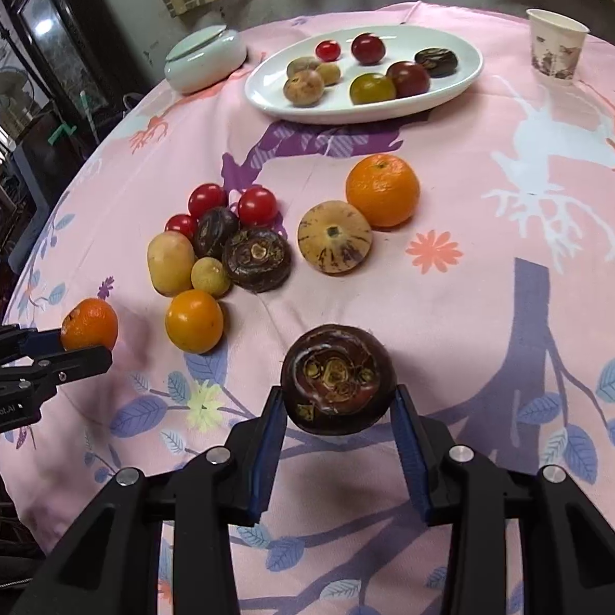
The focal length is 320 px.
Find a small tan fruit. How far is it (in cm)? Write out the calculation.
Position in the image: (335, 235)
Endpoints: (308, 211), (359, 262)
Size in the image = sqrt((359 - 308)**2 + (262 - 211)**2) = 72 px
Real size ~ 4.1 cm
Distance = focal length * real size / size in the image = 320 * 4.1 / 72 = 18.2 cm
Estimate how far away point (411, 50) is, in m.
0.28
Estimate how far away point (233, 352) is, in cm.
18.8
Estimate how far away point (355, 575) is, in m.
0.12
